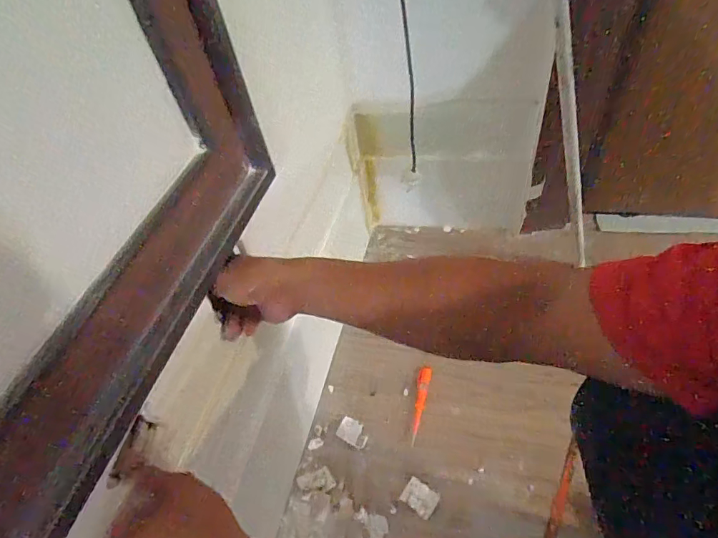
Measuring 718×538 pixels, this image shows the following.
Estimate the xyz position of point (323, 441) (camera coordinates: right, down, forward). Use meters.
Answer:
(-0.057, 0.277, 0.703)

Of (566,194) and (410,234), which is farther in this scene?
(410,234)

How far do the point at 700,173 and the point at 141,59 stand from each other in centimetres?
93.1

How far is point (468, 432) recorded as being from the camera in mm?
693

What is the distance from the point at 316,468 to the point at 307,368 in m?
0.160

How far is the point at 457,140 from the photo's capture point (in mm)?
814

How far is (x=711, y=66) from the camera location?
65.0 cm

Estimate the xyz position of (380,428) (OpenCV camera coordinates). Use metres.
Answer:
(0.036, 0.259, 0.712)

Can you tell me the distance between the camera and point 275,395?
2.365ft

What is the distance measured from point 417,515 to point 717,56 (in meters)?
0.790

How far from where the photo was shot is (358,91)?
79.3cm

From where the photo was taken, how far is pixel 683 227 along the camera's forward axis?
88.9 centimetres

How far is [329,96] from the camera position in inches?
32.01

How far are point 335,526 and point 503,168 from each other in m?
0.679

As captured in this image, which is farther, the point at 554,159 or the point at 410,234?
the point at 410,234

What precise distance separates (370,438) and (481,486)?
0.586 feet

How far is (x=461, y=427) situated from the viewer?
2.291 ft

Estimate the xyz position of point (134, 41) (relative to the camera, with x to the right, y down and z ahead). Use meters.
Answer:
(-0.170, -0.172, 0.331)

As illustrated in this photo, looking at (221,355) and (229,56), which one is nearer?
(229,56)

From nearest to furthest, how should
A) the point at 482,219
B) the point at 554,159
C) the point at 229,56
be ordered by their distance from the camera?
the point at 229,56
the point at 554,159
the point at 482,219

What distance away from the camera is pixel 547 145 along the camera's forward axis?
796 millimetres

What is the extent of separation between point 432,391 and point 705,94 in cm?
64.2

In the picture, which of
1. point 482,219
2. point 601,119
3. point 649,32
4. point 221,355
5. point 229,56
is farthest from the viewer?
point 482,219
